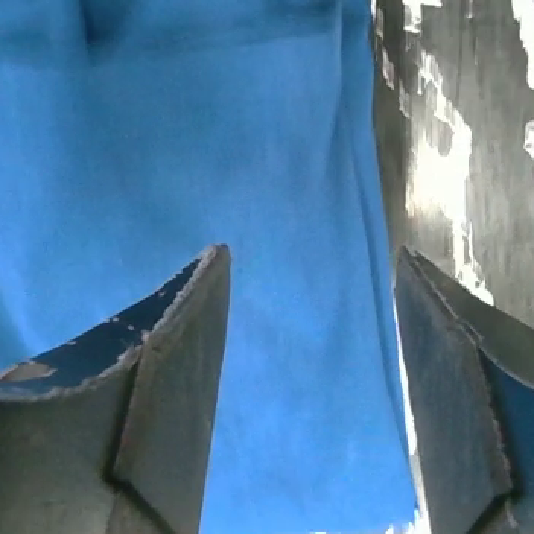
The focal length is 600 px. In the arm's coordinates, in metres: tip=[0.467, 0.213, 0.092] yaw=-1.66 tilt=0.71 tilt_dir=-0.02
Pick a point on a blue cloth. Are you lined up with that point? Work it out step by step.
Blue cloth: at (99, 55)
Going straight down, the gripper lands at: (322, 202)
Error right in the image ≈ -0.077 m
Error up in the image ≈ 0.054 m
Image right, in the arm's axes = (cos(yaw), sin(yaw)) = (cos(-1.66), sin(-1.66)) = (-0.089, -0.996)
Image up, in the arm's axes = (-sin(yaw), cos(yaw)) = (0.996, -0.089)
Move = error right × image right + error up × image up = -0.077 × (-0.089, -0.996) + 0.054 × (0.996, -0.089) = (0.061, 0.072) m
New position = tip + move = (0.467, 0.213) + (0.061, 0.072) = (0.528, 0.285) m
Distance to move = √(0.061² + 0.072²) = 0.094 m
Lined up (within 0.02 m)? 0.094 ≥ 0.02, so no
